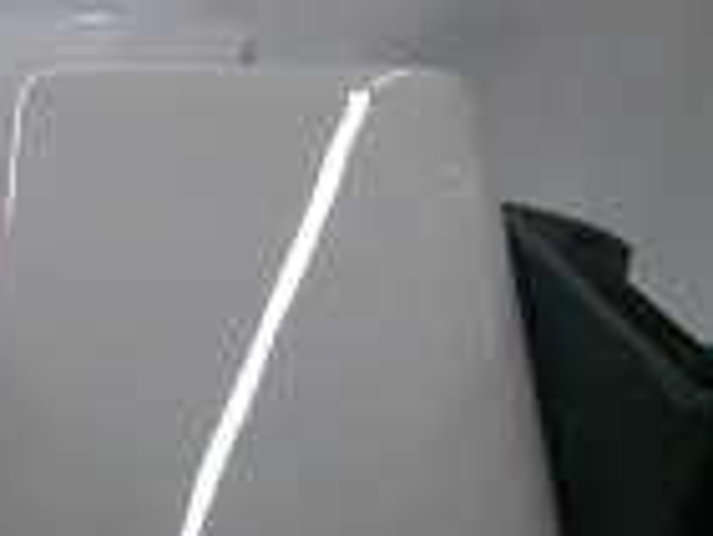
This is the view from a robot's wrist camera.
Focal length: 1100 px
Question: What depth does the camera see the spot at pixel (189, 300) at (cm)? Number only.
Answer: 7.5

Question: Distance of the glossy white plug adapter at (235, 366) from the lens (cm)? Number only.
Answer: 7.4

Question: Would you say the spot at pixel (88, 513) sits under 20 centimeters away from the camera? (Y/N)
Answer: Y

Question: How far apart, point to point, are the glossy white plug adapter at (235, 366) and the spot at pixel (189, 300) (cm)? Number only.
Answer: 0.6

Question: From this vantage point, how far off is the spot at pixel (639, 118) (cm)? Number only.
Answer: 29.2

